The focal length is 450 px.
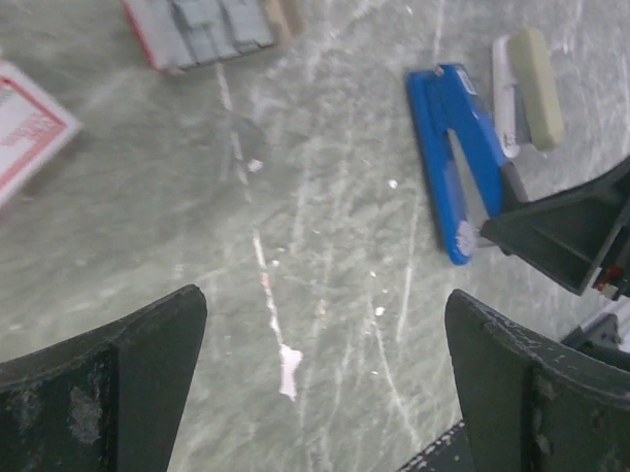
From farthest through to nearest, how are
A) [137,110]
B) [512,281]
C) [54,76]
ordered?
[512,281] → [137,110] → [54,76]

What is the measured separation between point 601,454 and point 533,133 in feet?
1.17

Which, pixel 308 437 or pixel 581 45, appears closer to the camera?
pixel 308 437

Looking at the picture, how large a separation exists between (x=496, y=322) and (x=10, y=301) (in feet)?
0.67

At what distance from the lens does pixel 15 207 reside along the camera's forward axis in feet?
0.67

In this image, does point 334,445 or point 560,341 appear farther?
point 560,341

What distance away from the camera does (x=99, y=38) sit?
21.8 cm

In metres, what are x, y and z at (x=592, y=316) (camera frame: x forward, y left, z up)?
(0.537, -0.350, -0.102)

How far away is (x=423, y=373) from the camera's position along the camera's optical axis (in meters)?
0.36

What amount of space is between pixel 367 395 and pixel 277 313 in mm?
104

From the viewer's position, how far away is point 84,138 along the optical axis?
21.7cm

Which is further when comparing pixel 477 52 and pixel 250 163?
pixel 477 52

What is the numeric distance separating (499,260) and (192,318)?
35.0 cm

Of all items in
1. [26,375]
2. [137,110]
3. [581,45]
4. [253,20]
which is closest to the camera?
[26,375]

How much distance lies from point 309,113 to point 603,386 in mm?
248

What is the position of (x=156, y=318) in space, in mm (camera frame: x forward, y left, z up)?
(112, 39, -21)

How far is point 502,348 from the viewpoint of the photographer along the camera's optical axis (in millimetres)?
93

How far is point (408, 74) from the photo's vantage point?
1.096ft

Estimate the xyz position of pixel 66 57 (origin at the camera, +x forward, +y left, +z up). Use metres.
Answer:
(0.211, 0.114, 0.082)

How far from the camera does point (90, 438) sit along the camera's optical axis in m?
0.08

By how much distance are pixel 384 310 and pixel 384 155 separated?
116 mm

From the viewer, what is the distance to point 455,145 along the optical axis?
0.34 meters

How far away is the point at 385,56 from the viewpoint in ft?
1.05
